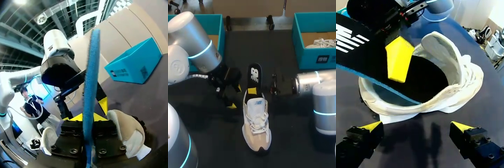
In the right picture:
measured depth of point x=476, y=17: 171.7 centimeters
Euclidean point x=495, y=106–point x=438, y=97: 26.3 centimeters
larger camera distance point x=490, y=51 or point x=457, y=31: point x=490, y=51
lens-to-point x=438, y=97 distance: 11.8 centimeters
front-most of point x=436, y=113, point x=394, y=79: point x=394, y=79
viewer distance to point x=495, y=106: 23.0 centimeters
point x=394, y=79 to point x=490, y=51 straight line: 234.1 centimeters
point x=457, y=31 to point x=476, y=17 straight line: 240.6 centimeters
